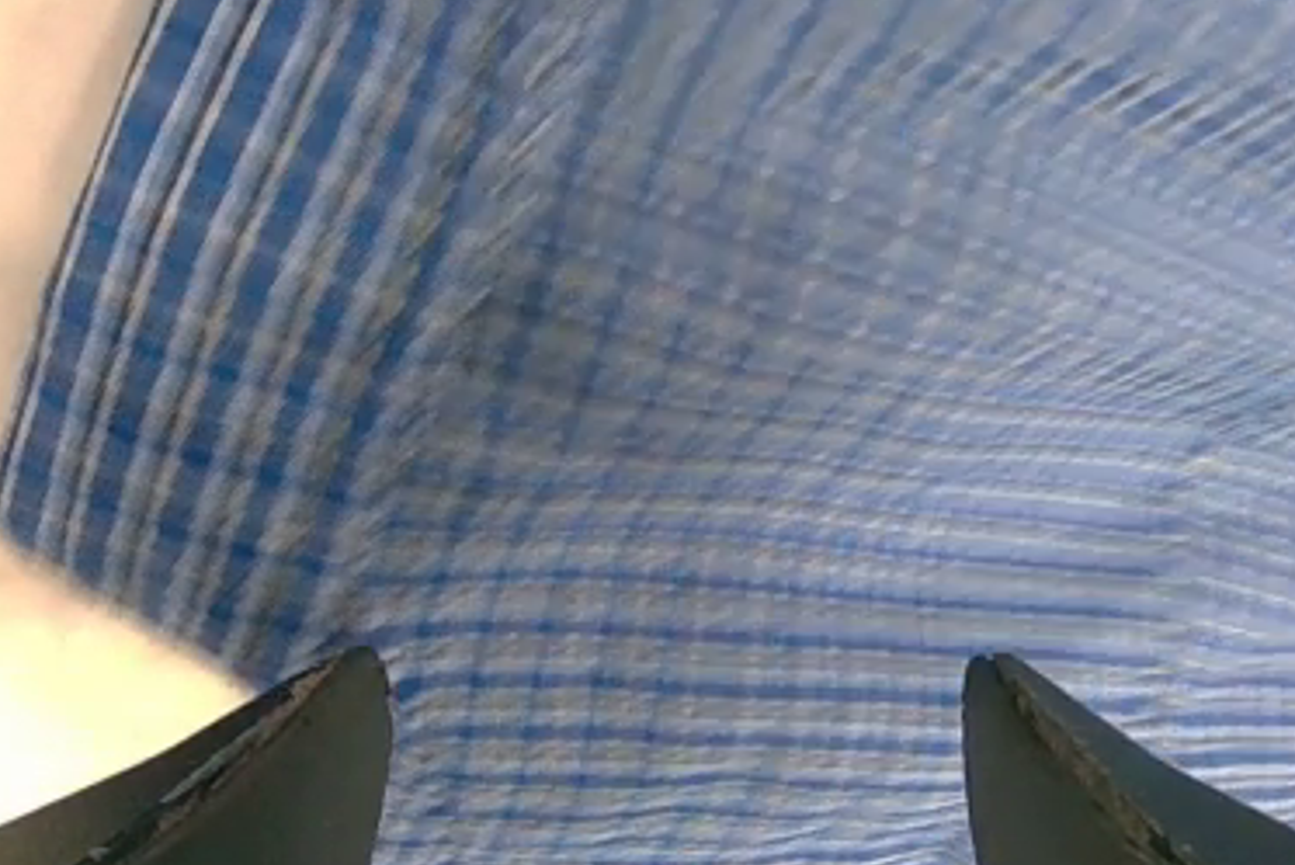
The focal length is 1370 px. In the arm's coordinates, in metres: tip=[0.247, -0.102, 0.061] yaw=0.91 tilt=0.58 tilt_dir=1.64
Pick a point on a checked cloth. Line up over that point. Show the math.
Checked cloth: at (1012, 196)
Going straight down, the gripper lands at: (537, 488)
Error right in the picture ≈ 0.074 m
Error up in the picture ≈ 0.031 m
Picture right, in the arm's axes = (cos(yaw), sin(yaw)) = (cos(0.91), sin(0.91)) = (0.614, 0.790)
Picture up, in the arm's axes = (-sin(yaw), cos(yaw)) = (-0.790, 0.614)
Move = error right · picture right + error up · picture up = 0.074 · (0.614, 0.790) + 0.031 · (-0.790, 0.614) = (0.021, 0.077) m
New position = tip + move = (0.247, -0.102) + (0.021, 0.077) = (0.268, -0.025) m
Distance to move = √(0.021² + 0.077²) = 0.080 m
Lined up to begin with (within 0.02 m)? 0.080 ≥ 0.02, so no
